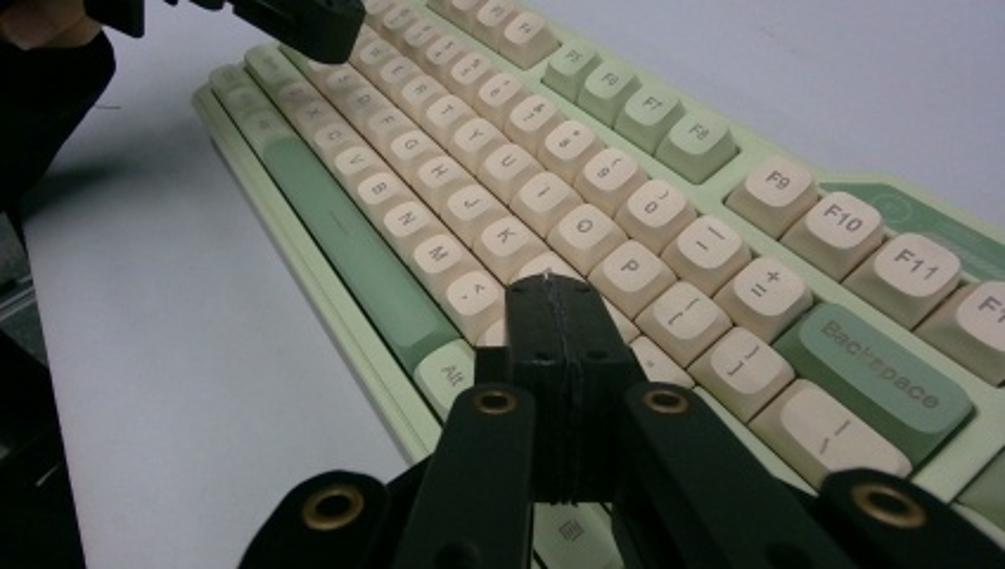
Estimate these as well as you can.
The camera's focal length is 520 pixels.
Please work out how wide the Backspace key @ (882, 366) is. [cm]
1.8 cm
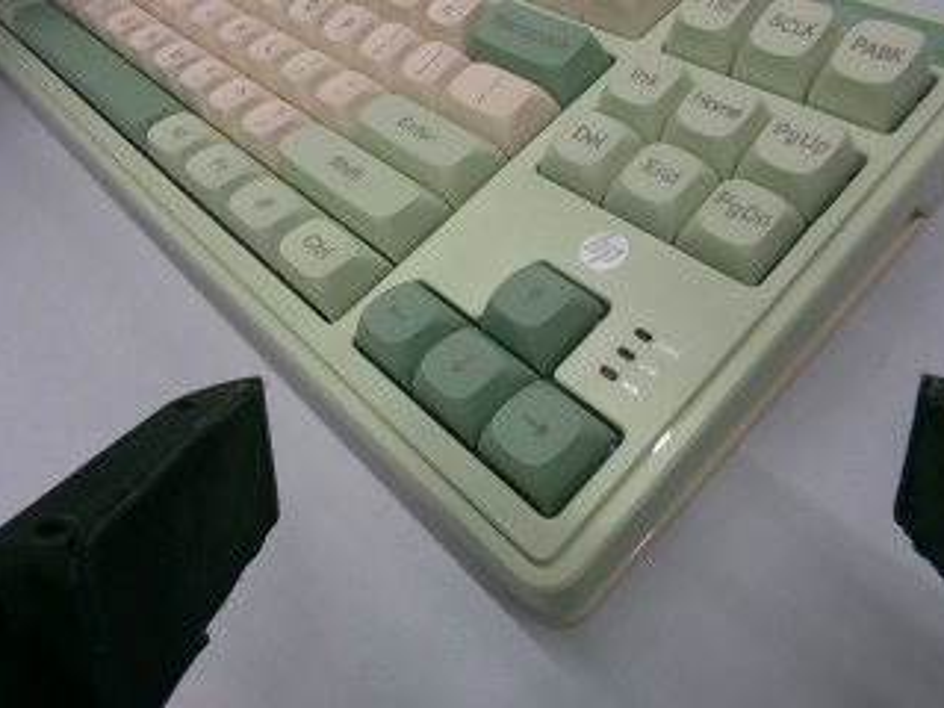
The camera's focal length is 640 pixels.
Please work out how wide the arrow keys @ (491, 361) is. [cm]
1.6 cm
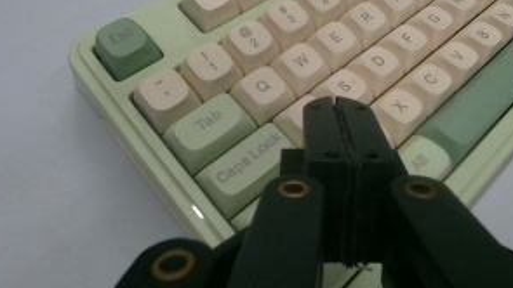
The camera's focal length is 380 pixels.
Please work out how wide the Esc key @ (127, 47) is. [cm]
1.9 cm
